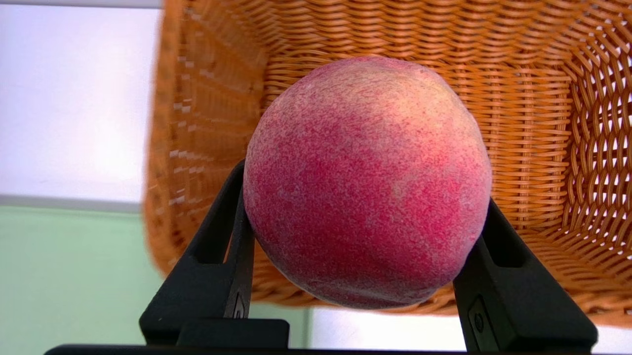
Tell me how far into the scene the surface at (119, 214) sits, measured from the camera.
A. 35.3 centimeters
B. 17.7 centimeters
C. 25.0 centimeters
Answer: C
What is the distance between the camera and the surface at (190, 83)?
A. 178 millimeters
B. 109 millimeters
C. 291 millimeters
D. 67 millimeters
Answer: A
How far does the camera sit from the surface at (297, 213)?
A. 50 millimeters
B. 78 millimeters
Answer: B
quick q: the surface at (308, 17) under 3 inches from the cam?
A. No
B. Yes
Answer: A
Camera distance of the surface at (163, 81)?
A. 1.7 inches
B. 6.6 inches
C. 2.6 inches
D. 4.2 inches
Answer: B
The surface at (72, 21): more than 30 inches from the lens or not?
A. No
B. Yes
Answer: A
